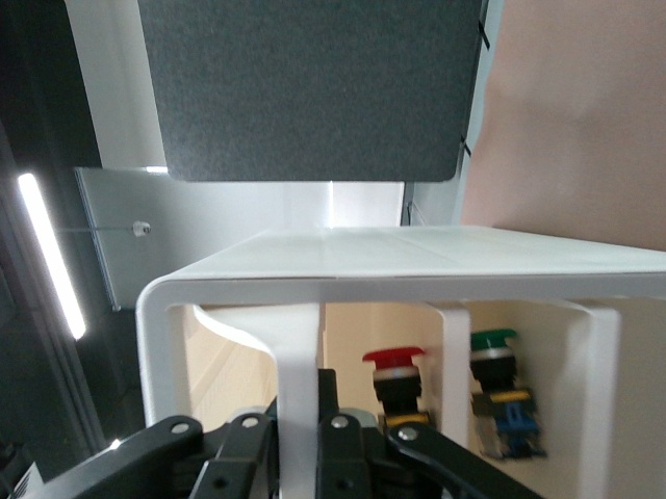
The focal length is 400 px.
distance from camera to the spot at (479, 280)? Answer in a sentence. The camera is separated from the spot at (479, 280) by 16.9 centimetres.
Point to the orange-red cap. (394, 358)
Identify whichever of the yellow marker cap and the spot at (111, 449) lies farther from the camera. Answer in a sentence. The camera can't see the yellow marker cap from here.
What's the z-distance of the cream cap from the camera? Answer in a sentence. There isn't a cream cap in this view.
distance from camera to the spot at (455, 236)? Answer in a sentence. The picture puts the spot at (455, 236) at a depth of 34.7 centimetres.
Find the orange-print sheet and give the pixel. I can't answer that: there isn't an orange-print sheet in the photo.
